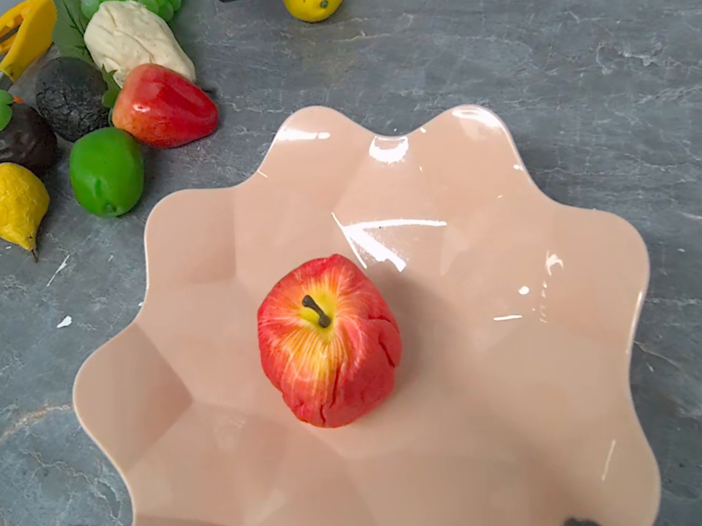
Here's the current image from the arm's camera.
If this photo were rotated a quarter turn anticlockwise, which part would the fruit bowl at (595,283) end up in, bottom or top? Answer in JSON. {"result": "top"}
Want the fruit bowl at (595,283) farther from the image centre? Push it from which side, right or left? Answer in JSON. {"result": "left"}
